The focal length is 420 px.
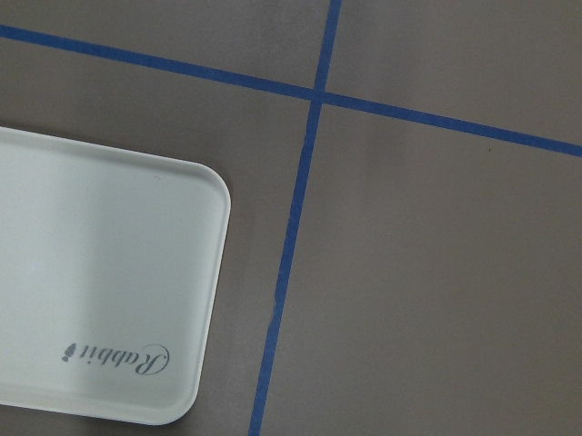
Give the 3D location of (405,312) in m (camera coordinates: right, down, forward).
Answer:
(0.103, 0.088, 0.381)

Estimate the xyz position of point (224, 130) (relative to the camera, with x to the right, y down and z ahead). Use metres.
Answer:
(-0.058, -0.075, 0.364)

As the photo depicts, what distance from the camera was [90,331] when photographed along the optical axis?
35.5 centimetres

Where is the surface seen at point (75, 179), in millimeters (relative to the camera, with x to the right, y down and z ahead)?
(-181, -31, 352)

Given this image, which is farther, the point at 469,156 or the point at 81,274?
the point at 469,156

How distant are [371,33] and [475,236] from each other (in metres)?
0.21

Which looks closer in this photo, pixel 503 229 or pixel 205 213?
pixel 205 213

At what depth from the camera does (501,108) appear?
0.38 m

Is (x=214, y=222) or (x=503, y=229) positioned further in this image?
(x=503, y=229)

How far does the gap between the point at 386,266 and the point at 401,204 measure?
5.7cm

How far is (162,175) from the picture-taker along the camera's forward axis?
0.36m

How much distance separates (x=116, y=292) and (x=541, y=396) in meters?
0.40

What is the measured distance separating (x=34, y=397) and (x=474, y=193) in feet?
1.38

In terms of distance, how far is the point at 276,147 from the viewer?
14.49 inches

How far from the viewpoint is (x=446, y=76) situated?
37.8 cm

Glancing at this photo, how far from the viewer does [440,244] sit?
382mm

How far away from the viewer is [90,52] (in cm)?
35.4

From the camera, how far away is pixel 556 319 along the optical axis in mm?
392

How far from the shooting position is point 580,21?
0.39 metres

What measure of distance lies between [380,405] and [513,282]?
16.6cm

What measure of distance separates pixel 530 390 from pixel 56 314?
43.1 cm
